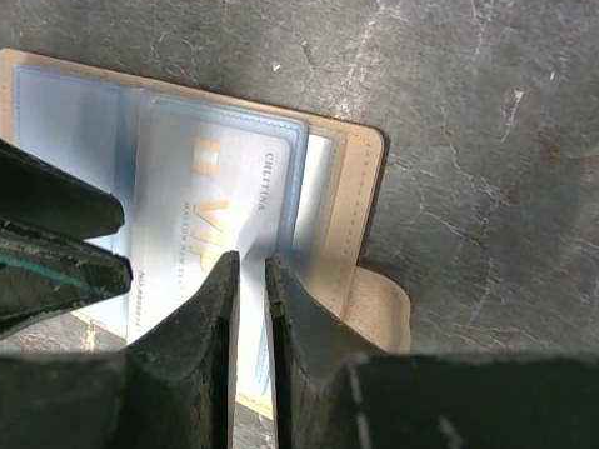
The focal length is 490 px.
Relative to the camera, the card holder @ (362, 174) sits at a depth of 139 mm.
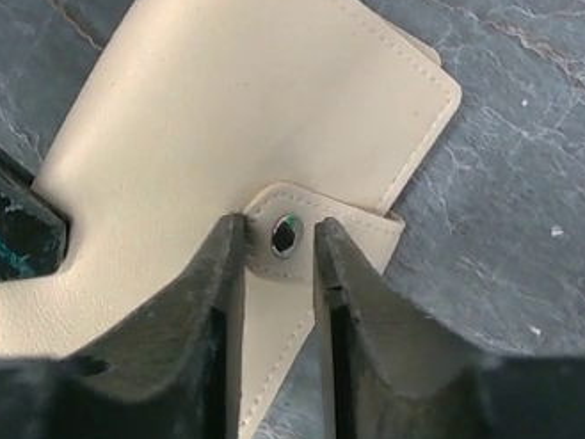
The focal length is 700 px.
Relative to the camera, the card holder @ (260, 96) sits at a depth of 146 mm.
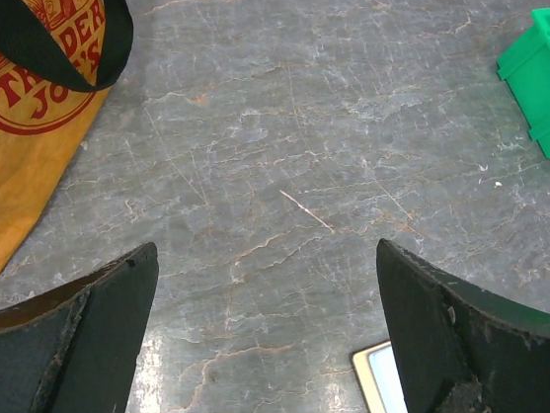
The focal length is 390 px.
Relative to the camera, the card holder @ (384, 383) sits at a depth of 347 mm.
